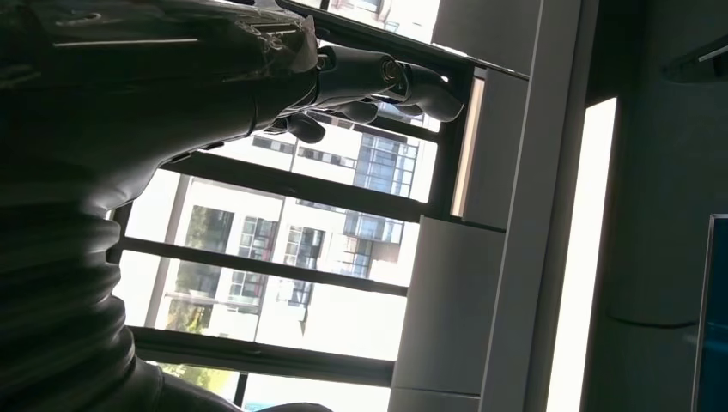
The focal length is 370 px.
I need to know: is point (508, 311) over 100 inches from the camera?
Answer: No.
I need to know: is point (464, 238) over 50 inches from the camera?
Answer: Yes.
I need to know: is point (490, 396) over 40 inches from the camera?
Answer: Yes.
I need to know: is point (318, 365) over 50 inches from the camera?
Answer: Yes.
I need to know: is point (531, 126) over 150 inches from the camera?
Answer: No.
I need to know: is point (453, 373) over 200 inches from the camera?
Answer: No.
